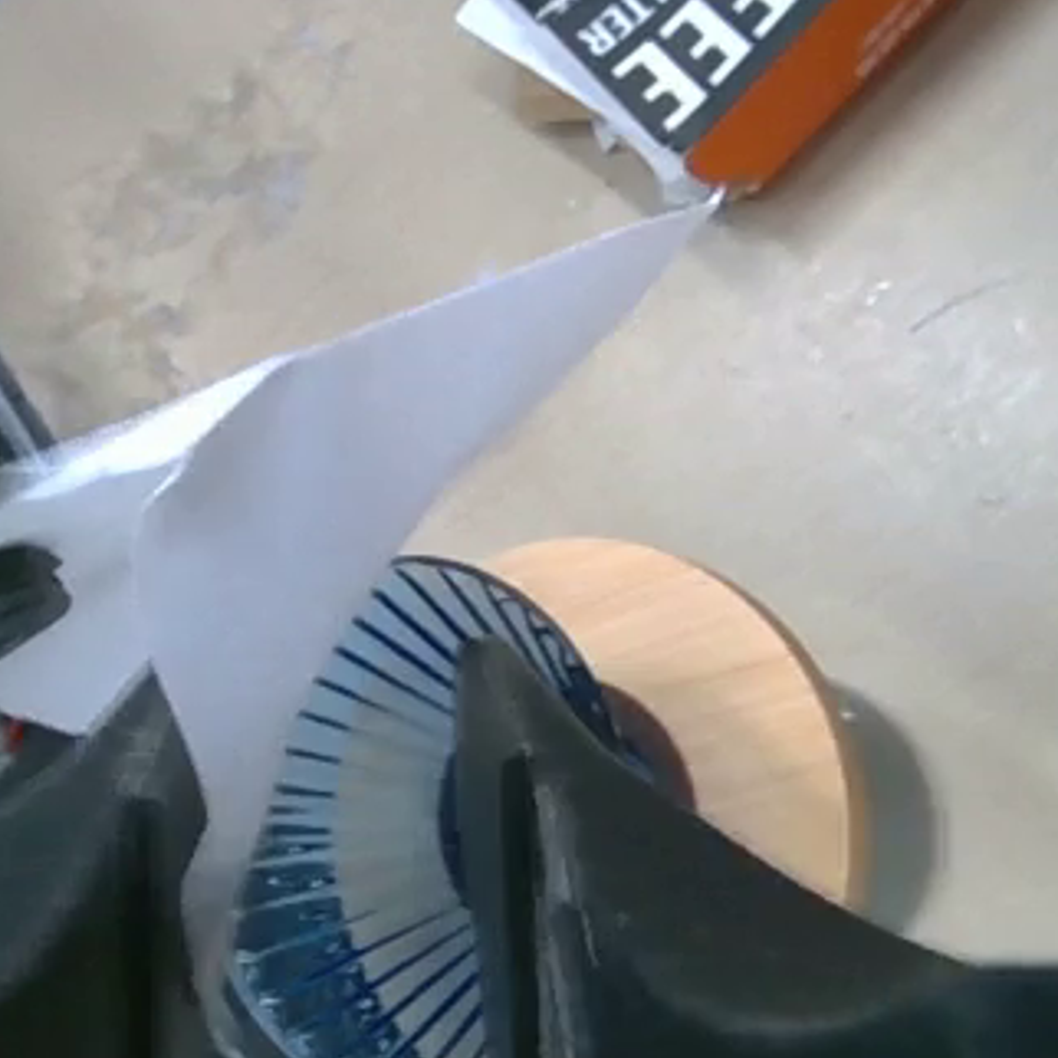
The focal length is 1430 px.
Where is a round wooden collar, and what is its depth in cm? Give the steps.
Pixel: (694, 655)
Edge pixels: (585, 539), (863, 868)
Span in the image = √((863 − 585)² + (868 − 539)²) = 431 px
Real span ≈ 8.6 cm
Depth = focal length × real span ÷ span in the image = 1430 × 8.6 ÷ 431 = 28.5 cm
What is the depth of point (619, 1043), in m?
0.081
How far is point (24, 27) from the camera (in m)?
0.674
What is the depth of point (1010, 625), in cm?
38.2
